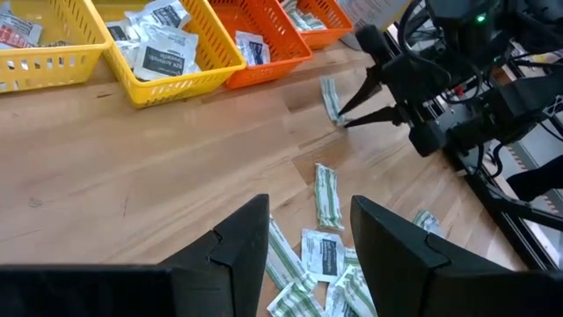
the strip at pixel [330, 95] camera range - 447 millimetres
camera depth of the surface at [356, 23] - 511 millimetres
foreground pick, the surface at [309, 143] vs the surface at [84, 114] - the surface at [84, 114]
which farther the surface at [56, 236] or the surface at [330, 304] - the surface at [330, 304]
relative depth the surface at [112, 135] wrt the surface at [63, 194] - 37 millimetres
